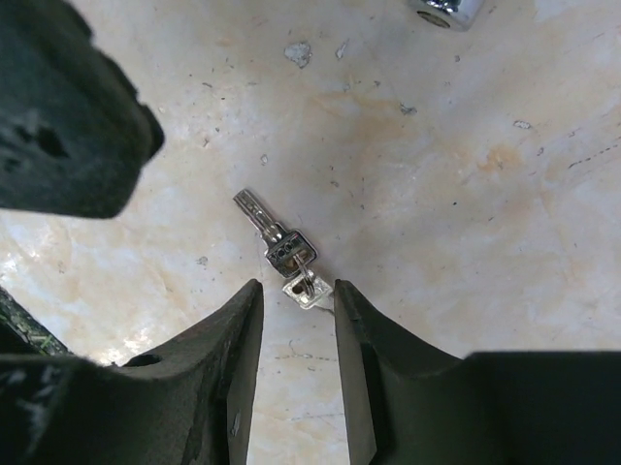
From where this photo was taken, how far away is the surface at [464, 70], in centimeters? 13
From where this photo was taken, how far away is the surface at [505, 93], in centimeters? 13
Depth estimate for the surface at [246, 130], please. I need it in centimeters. 14
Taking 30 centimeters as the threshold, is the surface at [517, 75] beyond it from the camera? no
